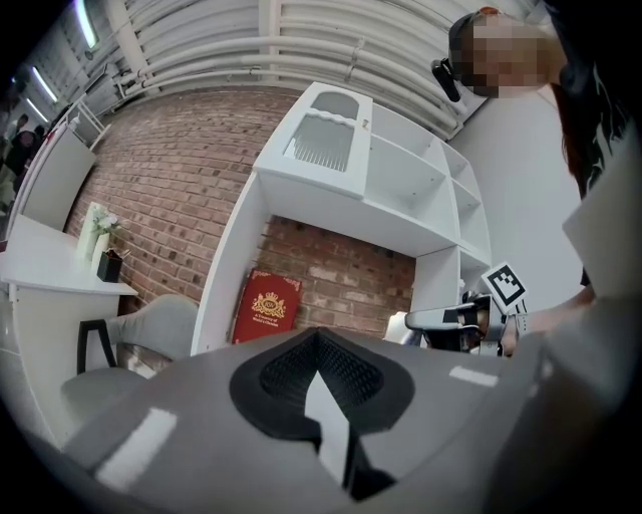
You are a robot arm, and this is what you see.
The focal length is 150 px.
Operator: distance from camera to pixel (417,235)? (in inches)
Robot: roughly 18.2 inches
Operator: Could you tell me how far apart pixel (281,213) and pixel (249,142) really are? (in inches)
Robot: roughly 23.0 inches
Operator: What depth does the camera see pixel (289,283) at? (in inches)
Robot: roughly 18.9 inches
